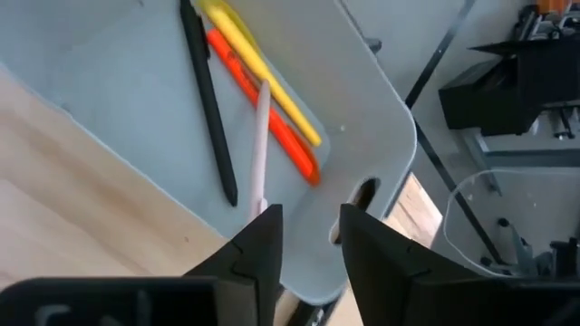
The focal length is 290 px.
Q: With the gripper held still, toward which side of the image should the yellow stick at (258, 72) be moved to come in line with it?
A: right
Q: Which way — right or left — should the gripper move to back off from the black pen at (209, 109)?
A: right
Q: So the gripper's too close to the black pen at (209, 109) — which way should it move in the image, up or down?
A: down
